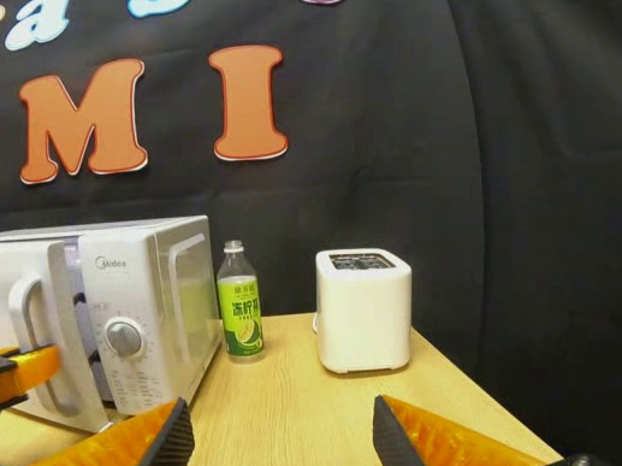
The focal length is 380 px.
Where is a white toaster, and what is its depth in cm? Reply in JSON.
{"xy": [362, 308], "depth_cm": 46.5}
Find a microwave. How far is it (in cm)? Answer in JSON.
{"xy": [152, 296], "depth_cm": 35.9}
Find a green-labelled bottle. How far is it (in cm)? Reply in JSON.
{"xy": [238, 302], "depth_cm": 56.1}
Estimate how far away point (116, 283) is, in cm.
35.4
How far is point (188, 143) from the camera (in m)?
0.790
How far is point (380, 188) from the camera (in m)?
0.805
